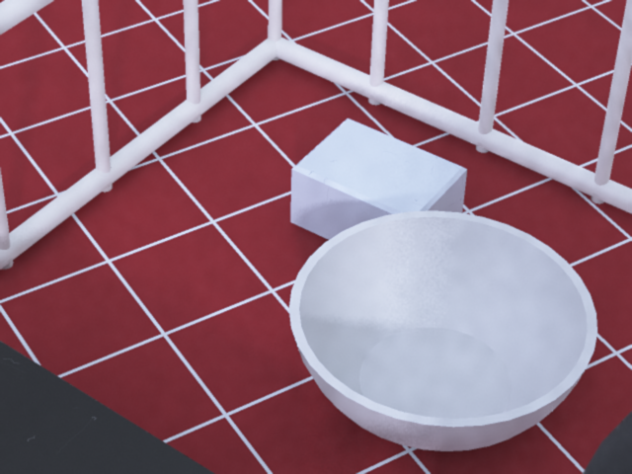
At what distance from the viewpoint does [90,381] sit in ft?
1.63

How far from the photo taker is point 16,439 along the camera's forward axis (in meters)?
0.42

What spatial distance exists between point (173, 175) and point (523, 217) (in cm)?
12.6

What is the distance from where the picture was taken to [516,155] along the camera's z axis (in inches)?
22.72

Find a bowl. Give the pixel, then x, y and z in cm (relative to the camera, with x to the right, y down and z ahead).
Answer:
(441, 328), at (4.0, 2.9, 51.3)

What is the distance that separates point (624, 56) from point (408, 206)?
3.42 inches

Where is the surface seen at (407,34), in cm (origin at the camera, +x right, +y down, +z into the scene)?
(3.7, -8.2, 64.5)

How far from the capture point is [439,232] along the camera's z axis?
510mm

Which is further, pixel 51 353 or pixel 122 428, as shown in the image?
pixel 51 353

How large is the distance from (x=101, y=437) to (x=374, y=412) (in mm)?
77

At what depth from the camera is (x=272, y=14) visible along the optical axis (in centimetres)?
61.5

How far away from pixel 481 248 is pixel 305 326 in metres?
0.07

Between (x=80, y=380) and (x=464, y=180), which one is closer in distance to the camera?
(x=80, y=380)

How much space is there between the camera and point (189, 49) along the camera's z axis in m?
0.58

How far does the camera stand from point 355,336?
0.50 m

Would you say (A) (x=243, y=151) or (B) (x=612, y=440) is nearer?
(B) (x=612, y=440)

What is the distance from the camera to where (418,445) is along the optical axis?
0.46m

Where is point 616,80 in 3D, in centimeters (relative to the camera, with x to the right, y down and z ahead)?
(10.0, -5.2, 53.3)
